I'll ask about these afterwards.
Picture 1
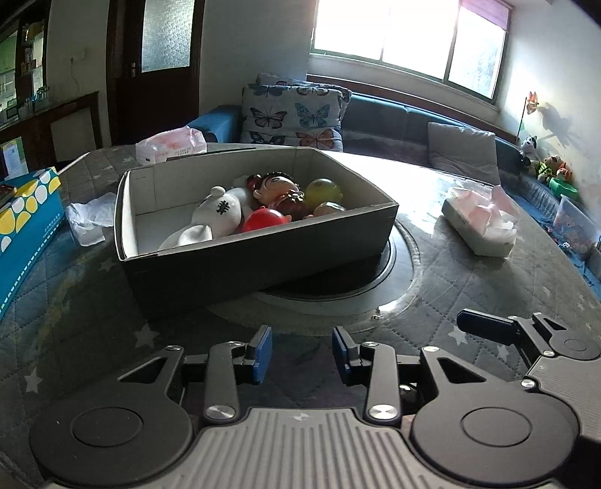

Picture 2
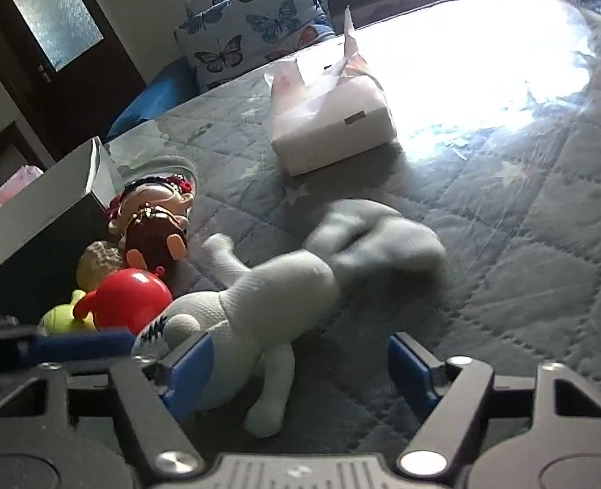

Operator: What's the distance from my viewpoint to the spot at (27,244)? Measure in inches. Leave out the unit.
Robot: 12
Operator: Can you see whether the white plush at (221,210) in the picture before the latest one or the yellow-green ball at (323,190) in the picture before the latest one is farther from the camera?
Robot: yellow-green ball
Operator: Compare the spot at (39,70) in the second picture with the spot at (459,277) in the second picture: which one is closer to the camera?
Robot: spot at (459,277) in the second picture
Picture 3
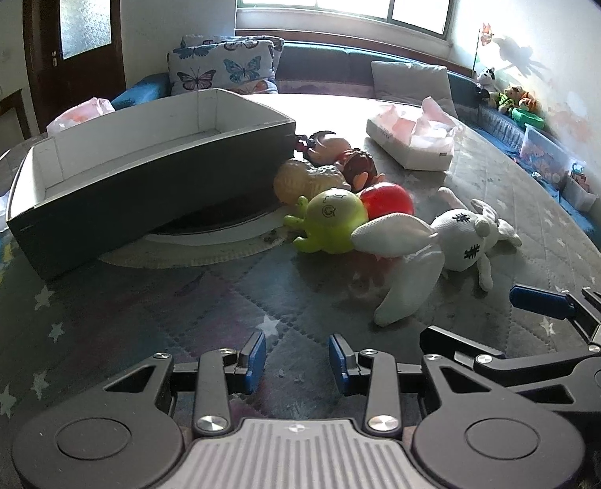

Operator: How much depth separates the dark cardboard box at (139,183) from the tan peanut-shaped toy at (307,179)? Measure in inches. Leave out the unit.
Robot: 2
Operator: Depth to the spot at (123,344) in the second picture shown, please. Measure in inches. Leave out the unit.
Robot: 7
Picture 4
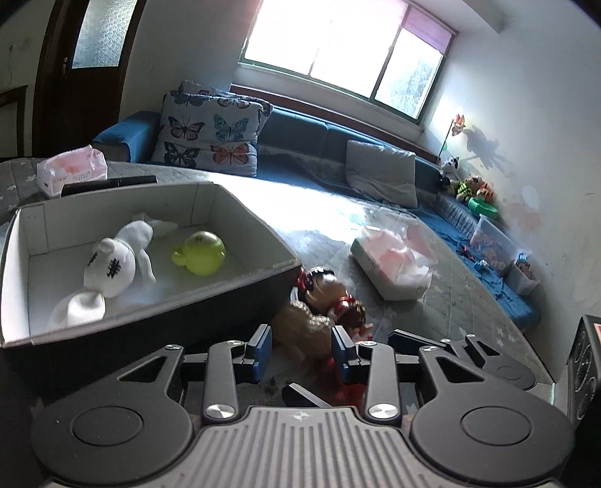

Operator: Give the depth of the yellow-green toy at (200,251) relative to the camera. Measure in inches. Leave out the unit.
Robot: 11
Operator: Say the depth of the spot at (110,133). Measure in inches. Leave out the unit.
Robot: 37
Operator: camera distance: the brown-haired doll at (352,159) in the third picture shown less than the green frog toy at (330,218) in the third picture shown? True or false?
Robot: False.
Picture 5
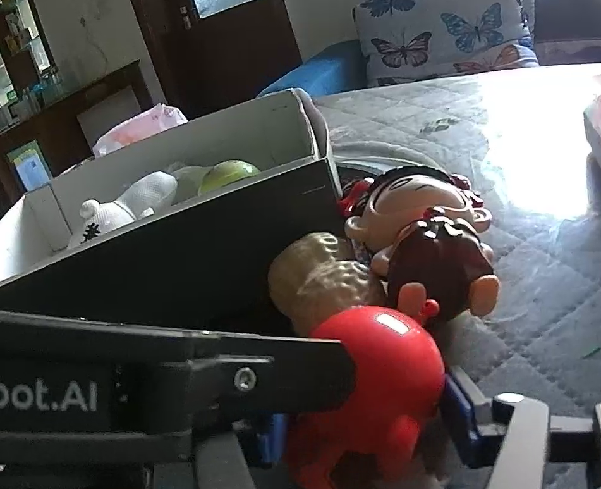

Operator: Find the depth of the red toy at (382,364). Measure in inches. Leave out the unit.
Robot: 5
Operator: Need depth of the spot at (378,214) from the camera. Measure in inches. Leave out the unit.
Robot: 8
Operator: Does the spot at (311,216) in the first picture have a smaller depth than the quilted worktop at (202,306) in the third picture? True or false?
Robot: False.
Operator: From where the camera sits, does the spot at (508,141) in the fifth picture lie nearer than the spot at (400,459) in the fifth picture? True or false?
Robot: False.
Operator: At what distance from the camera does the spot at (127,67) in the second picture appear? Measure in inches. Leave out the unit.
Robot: 78
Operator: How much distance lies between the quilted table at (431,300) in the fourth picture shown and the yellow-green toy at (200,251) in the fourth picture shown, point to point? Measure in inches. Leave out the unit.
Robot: 15
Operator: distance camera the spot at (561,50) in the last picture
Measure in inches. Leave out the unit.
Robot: 57
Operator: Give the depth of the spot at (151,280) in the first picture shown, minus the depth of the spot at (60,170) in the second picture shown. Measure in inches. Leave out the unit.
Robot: -10
